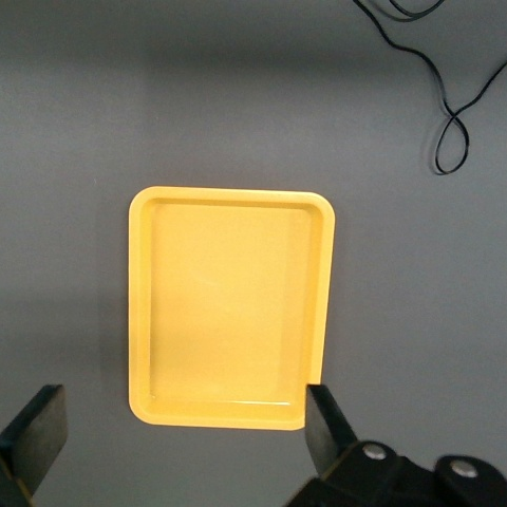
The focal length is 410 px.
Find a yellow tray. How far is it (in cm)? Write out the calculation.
Location: (230, 264)
Endpoints: (223, 427), (233, 190)
Size in pixels = √((233 - 223)² + (427 - 190)²) = 237 px
Actual size ≈ 33.1 cm
Depth = focal length × actual size / size in pixels = 410 × 33.1 / 237 = 57.3 cm
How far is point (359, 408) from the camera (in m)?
0.59
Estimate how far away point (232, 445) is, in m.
0.61
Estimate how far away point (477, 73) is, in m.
0.51
